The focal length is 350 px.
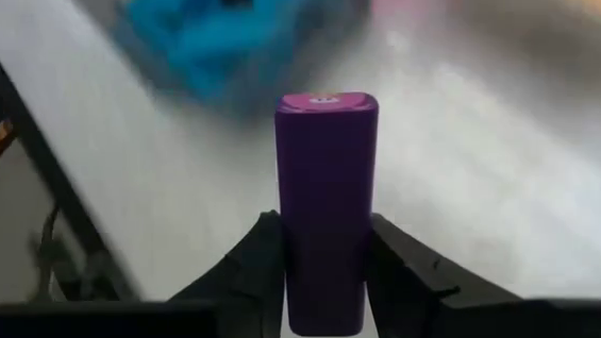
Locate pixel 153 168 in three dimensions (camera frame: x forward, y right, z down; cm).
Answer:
(25.4, -10.9, 0.0)

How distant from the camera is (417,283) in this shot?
0.067 m

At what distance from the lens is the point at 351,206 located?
89 mm

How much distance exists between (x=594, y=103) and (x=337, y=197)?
168 mm

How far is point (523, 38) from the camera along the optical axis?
0.190m

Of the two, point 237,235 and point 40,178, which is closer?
point 237,235

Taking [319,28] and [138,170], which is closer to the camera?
[319,28]

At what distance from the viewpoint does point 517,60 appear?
18.9 centimetres

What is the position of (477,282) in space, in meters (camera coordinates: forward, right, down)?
(0.065, 0.033, 0.021)

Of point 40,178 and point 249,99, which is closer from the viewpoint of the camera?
point 249,99

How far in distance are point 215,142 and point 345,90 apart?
95 mm

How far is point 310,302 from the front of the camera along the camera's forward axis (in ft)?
0.328

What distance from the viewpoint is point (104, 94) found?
279 millimetres

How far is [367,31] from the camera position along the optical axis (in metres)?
0.216

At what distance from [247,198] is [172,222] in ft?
0.200

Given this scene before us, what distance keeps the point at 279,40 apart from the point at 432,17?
0.097 meters

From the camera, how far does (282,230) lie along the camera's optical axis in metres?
0.092

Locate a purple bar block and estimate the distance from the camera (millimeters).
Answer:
(323, 190), 88 millimeters
